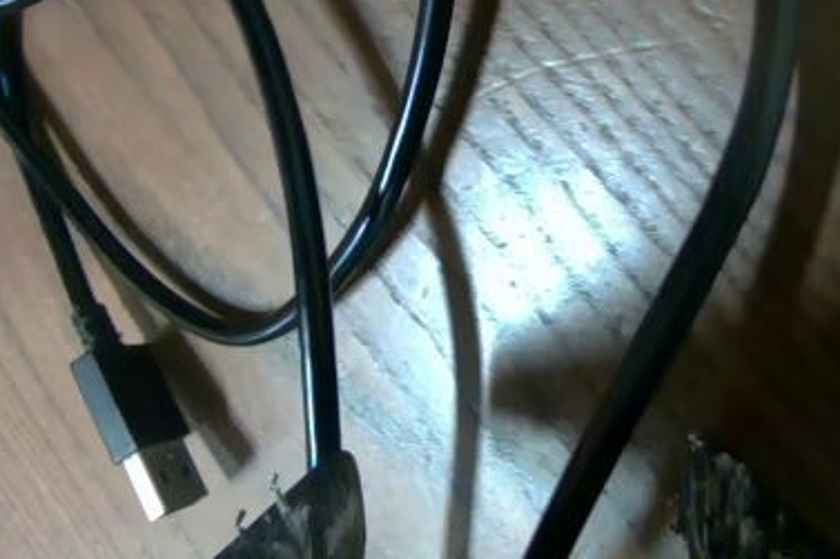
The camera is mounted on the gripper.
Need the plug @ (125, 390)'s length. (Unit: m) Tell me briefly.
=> I make the plug @ (125, 390) about 0.036 metres.
